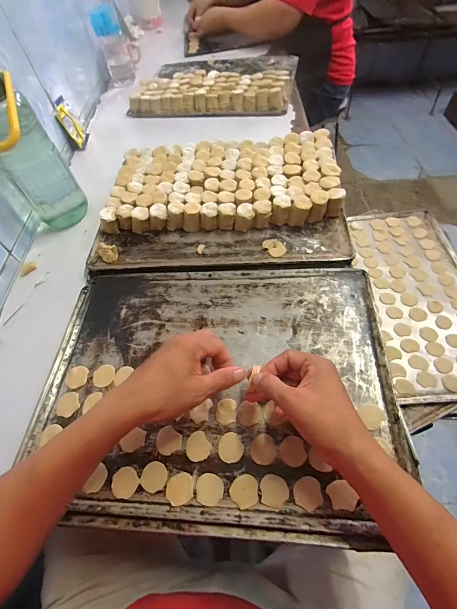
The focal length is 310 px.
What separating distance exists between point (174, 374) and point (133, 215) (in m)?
0.357

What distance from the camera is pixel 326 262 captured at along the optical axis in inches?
19.37

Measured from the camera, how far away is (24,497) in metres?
0.270

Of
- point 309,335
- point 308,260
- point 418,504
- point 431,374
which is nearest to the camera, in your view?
point 418,504

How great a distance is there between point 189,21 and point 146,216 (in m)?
1.142

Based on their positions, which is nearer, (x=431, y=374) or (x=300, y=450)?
(x=300, y=450)

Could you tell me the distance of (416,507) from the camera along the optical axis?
242 mm

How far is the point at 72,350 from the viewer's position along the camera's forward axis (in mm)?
458

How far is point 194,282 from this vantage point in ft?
1.657

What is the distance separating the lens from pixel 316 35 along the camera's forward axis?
1.023 m

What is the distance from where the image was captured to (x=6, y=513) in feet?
0.862

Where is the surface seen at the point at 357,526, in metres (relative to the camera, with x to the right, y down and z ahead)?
(0.129, 0.221, 0.304)

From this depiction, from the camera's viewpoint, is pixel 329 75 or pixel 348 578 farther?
pixel 329 75

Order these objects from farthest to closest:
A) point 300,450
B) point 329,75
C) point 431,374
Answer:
point 329,75, point 431,374, point 300,450

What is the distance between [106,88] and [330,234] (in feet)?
3.269

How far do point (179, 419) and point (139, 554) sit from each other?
0.812ft

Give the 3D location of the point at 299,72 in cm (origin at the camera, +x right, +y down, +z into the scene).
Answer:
(25.1, -81.9, 107.9)

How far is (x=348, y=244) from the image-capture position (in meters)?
0.503

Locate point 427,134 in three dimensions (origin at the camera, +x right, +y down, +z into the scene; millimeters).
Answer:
(1410, -1207, 2171)

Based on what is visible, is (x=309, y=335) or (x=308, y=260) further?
(x=308, y=260)

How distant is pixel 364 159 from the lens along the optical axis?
83.72 inches

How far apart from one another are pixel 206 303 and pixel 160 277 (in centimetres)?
10.1

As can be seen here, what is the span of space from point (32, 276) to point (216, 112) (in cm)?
62.5
